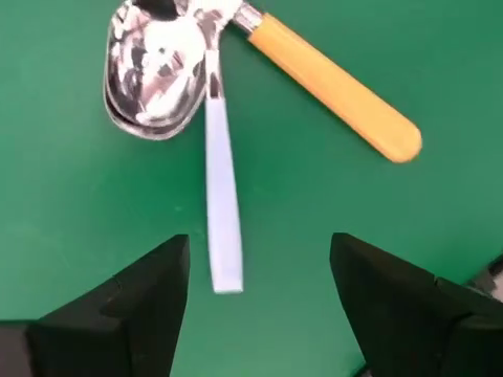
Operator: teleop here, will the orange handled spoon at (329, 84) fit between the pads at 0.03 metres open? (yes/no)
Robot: yes
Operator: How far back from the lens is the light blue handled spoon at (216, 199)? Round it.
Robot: I'd say 0.15 metres.
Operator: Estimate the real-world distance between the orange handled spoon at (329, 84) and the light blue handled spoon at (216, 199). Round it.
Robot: Close to 0.07 metres.
